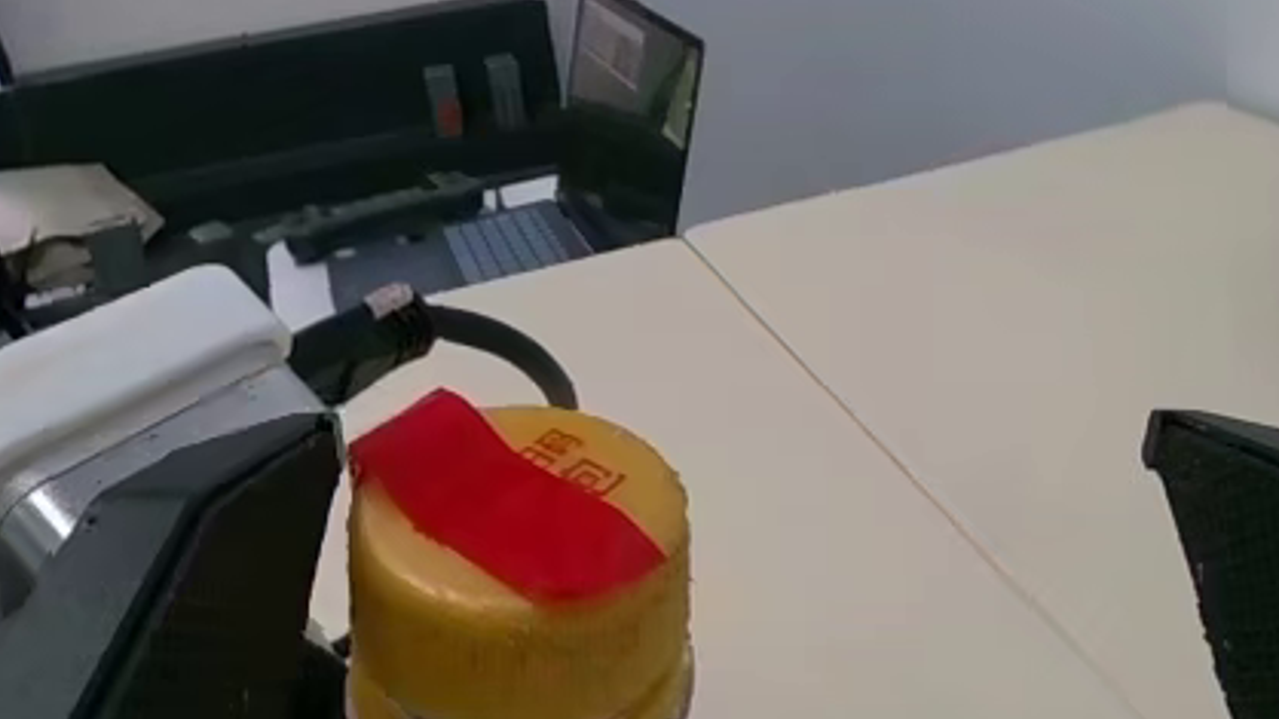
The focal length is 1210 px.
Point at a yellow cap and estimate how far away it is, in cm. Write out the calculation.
Pixel: (500, 696)
Edge pixels: (353, 607), (686, 607)
Size in the image = 686 - 353 = 333 px
Real size ≈ 2.6 cm
Distance = focal length · real size / size in the image = 1210 · 2.6 / 333 = 9.4 cm
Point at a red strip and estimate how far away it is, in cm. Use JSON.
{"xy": [540, 533], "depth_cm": 9.2}
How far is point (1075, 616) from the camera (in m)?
0.41
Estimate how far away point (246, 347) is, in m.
0.15
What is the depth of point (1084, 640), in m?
0.40
